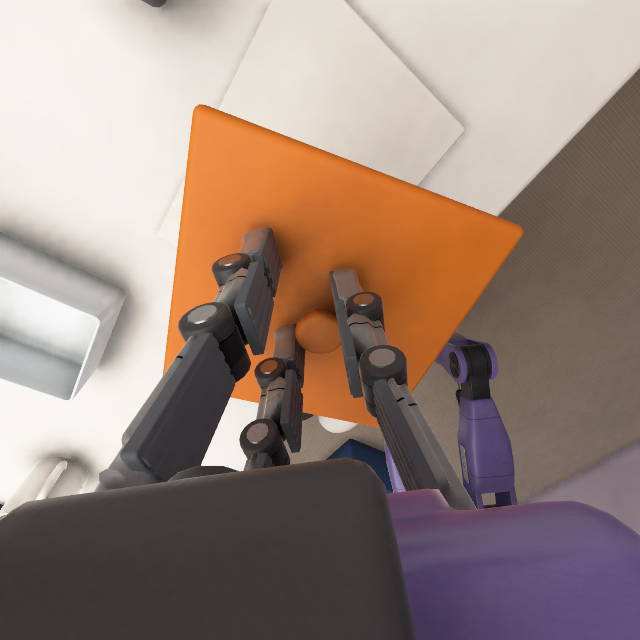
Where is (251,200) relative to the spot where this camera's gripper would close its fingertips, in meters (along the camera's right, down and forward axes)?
(-0.026, -0.049, -0.010)

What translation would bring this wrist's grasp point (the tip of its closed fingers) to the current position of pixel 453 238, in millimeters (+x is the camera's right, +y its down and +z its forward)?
(67, -35, 3)

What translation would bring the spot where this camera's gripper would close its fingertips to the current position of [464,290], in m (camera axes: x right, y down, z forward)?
(0.079, -0.012, 0.019)

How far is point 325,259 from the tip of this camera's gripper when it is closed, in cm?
2.8

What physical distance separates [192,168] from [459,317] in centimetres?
15.0

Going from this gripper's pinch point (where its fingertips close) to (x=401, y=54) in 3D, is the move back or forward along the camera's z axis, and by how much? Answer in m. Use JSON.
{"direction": "forward", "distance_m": 0.109}

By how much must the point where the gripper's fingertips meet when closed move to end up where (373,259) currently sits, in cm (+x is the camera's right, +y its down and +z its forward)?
(3.0, -2.6, 0.8)

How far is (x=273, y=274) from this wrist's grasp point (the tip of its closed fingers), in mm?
28

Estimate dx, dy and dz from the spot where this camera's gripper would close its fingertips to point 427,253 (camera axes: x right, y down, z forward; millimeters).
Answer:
(56, -29, 7)

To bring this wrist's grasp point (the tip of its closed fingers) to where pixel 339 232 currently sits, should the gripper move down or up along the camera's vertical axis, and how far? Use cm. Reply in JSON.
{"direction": "up", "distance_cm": 3.7}

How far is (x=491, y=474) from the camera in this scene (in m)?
0.783

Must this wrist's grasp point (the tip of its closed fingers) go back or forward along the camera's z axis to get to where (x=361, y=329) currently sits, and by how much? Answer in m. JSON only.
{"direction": "back", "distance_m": 0.033}

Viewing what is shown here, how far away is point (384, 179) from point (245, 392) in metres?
0.146

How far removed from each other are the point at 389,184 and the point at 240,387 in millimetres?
143

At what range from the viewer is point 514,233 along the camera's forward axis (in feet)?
0.514

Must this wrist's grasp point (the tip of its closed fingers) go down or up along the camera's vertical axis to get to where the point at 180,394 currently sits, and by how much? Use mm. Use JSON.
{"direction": "down", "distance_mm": 19}

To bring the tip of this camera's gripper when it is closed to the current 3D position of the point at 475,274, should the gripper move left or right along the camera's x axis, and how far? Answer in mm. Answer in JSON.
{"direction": "right", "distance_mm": 82}

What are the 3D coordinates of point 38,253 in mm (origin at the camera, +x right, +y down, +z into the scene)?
(-285, -67, 337)

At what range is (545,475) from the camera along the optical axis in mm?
1973

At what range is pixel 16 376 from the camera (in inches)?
14.66
